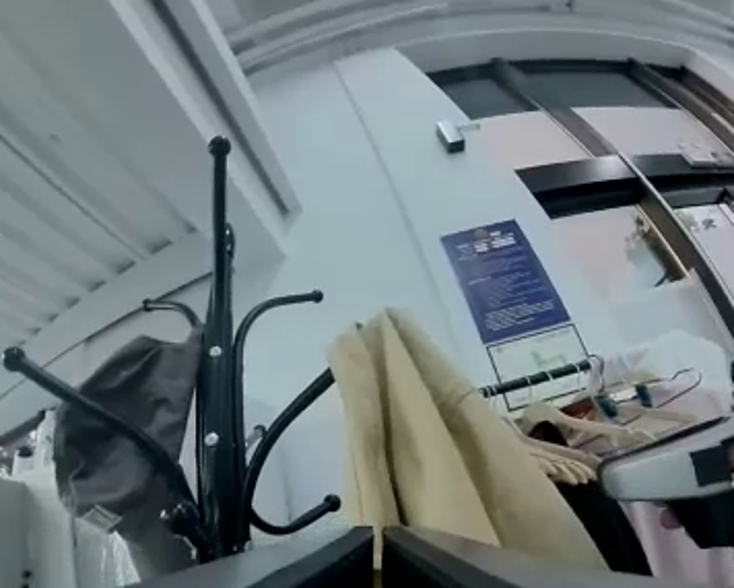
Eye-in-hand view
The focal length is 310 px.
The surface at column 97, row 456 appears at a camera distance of 20.8 centimeters.
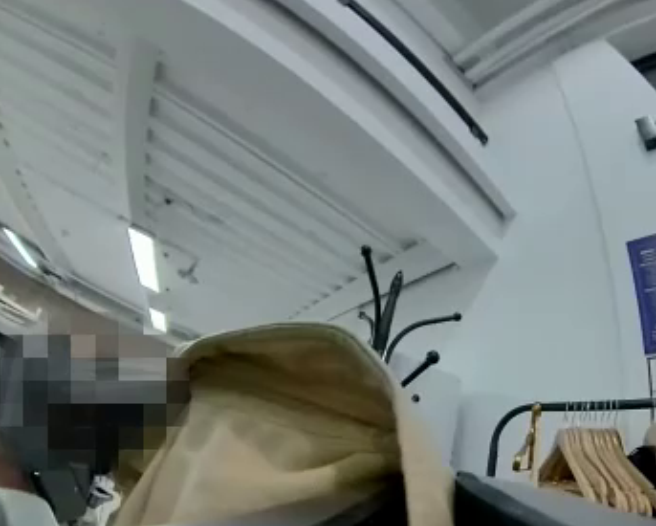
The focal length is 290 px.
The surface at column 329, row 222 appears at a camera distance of 196.8 centimeters.
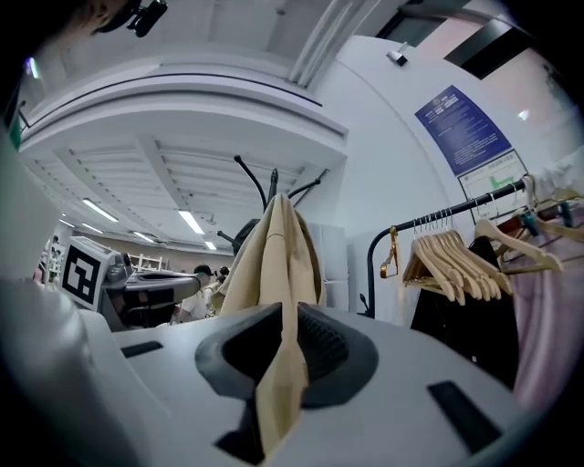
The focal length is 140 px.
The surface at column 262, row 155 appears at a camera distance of 138.2 centimeters.
